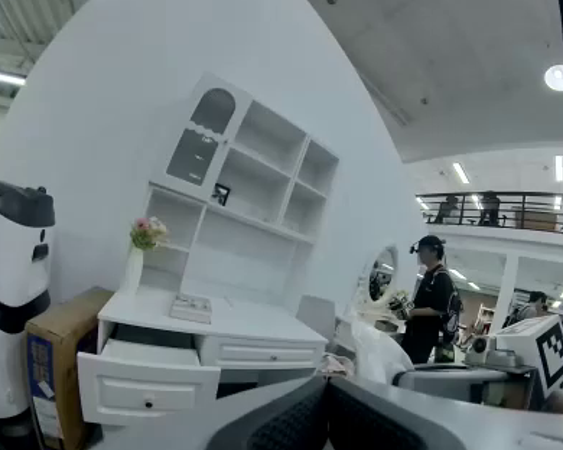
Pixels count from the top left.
Q: What's the 3D distance the open drawer seen at 143,375 to the point at 321,98? Answer in a sentence.
A: The vector from the open drawer seen at 143,375 to the point at 321,98 has a length of 2.03 metres.
Q: From the camera, how far is the point at 436,152? Answer in a sentence.
A: The point at 436,152 lies at roughly 4.42 metres from the camera.
